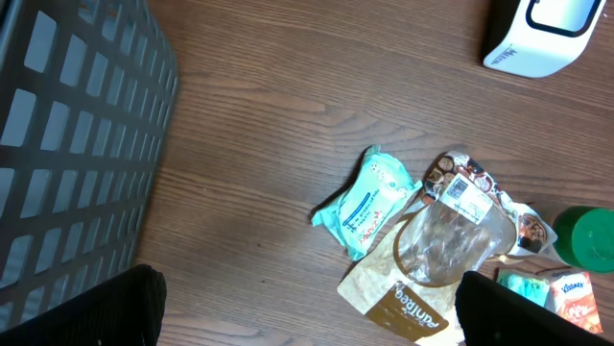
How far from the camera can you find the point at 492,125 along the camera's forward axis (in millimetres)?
398

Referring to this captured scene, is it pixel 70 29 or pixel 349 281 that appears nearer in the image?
pixel 70 29

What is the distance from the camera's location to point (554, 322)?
0.064 m

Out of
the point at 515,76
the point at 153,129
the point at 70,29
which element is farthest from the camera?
the point at 515,76

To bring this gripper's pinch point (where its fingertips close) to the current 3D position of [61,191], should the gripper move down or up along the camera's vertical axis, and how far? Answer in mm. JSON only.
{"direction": "up", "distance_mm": 23}

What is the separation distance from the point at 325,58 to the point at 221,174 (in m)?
0.193

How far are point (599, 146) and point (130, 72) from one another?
1.786 feet

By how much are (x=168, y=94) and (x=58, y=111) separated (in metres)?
0.182

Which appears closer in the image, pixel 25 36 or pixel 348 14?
pixel 25 36

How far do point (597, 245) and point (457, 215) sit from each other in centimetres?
13.2

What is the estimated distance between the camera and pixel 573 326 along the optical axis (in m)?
0.063

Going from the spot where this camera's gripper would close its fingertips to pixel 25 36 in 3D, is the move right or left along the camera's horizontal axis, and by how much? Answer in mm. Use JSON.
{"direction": "left", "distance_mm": 116}

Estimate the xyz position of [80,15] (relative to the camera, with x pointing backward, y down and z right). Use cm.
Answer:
(-15.9, -8.1, -11.8)

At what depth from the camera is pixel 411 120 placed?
1.286 feet

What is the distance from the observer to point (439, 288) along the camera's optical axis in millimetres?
345

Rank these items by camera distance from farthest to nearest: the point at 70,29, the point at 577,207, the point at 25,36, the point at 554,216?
the point at 554,216, the point at 577,207, the point at 70,29, the point at 25,36

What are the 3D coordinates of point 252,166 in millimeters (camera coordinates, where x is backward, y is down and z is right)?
(-380, -9, -67)

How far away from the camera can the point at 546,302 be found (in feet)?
1.206

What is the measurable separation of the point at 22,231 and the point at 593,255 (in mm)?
462

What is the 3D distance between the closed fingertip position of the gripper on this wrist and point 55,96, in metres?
0.156

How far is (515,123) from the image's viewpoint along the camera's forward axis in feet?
1.310

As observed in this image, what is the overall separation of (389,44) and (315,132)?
5.80 inches

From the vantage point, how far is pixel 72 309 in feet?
0.212

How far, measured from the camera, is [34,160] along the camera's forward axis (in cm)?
15.0

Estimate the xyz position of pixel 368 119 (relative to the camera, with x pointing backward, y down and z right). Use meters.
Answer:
(-0.389, -0.067, 0.076)

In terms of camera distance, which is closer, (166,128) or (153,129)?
(153,129)

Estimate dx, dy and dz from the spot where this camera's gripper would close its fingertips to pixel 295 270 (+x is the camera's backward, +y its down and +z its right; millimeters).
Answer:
(-284, 84, -14)
